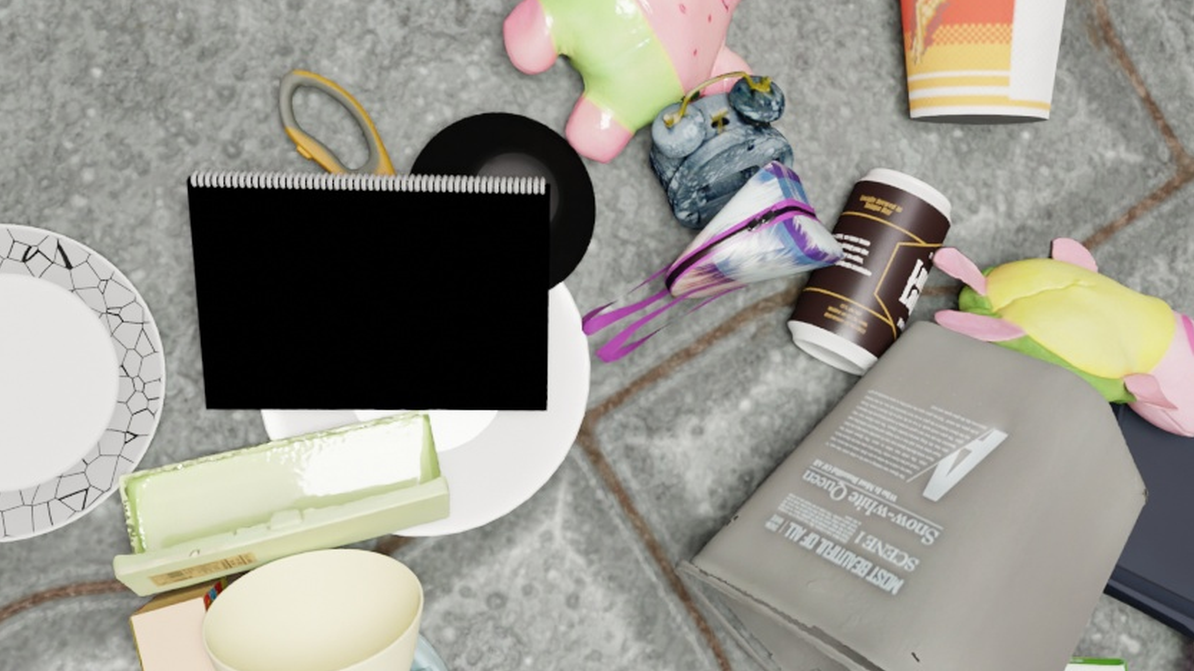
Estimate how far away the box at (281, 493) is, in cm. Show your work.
Edges: (113, 563), (445, 480)
Actual size ≈ 20.5 cm
Size in pixels = √((445 − 113)² + (563 − 480)²) = 342 px
Focal length ≈ 1320 px
Depth = focal length × actual size / size in pixels = 1320 × 20.5 / 342 = 79.1 cm
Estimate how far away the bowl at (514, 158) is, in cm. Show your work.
Edges: (437, 132), (586, 252)
Actual size ≈ 11.9 cm
Size in pixels = √((586 − 437)² + (252 − 132)²) = 191 px
Depth = focal length × actual size / size in pixels = 1320 × 11.9 / 191 = 82.2 cm
